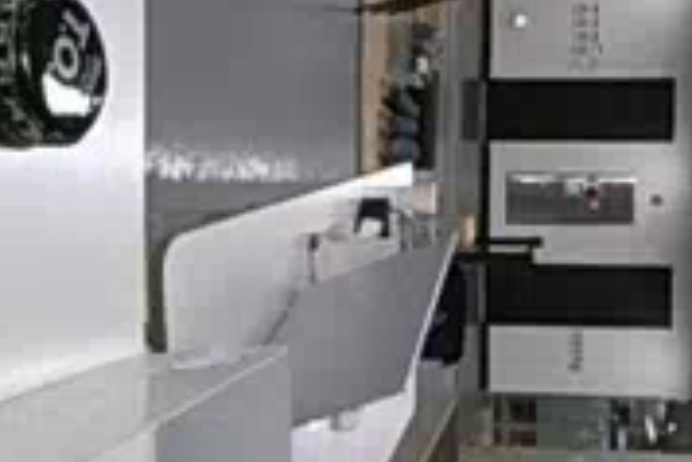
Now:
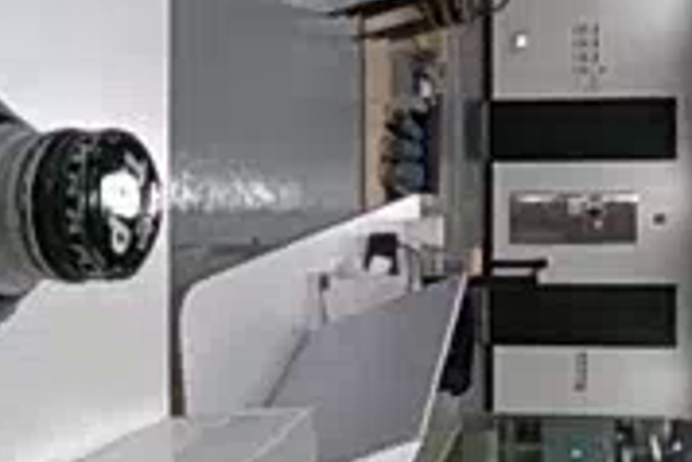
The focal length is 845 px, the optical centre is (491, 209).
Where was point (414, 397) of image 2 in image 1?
[400, 353]
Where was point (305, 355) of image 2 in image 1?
[292, 314]
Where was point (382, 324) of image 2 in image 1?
[371, 283]
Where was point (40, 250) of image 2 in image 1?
out of view
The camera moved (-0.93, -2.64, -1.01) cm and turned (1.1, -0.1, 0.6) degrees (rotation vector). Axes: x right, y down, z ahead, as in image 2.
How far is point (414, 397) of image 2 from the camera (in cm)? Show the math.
Match in image 1: (400, 353)
Lens distortion: small
Without the rotation = (400, 353) rotated by (-1.1, 0.1, -0.6) degrees = (403, 371)
Parallax in y = 371 − 397 = -26 px
Pixels from centre = 371 − 209 = 162 px
Depth = (focal length × move down − pixels from centre × move ahead) / parallax = (845 × (-2.64) − 162 × (-1.01)) / (-26) = (-2230.8 − (-163.62)) / (-26) = -2067.18 / (-26) = 79.5 cm
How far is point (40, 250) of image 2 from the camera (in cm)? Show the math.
Match in image 1: out of view, so can't triangulate
Estimated depth ≈ 18.8 cm
